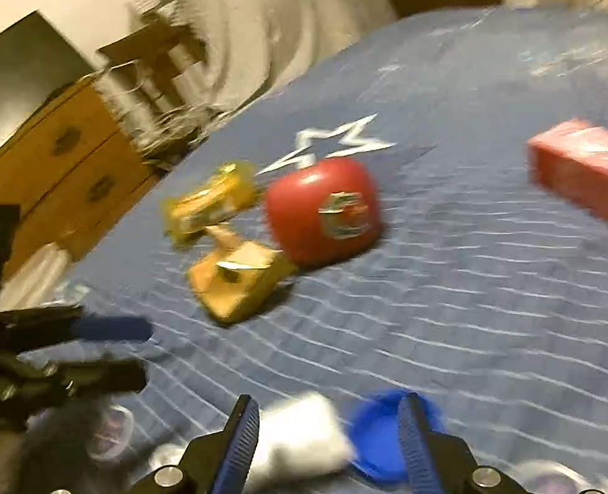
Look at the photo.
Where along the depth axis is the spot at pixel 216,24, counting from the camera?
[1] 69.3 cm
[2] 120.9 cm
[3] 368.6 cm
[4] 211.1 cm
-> 2
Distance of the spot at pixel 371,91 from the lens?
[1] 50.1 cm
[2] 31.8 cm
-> 1
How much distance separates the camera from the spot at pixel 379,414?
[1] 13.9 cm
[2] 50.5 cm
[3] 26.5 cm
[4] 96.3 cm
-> 1
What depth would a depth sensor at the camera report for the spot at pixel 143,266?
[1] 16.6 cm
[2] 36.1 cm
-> 2
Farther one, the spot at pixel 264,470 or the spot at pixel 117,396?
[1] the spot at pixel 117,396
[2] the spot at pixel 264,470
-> 1
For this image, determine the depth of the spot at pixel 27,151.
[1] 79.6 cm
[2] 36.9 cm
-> 1
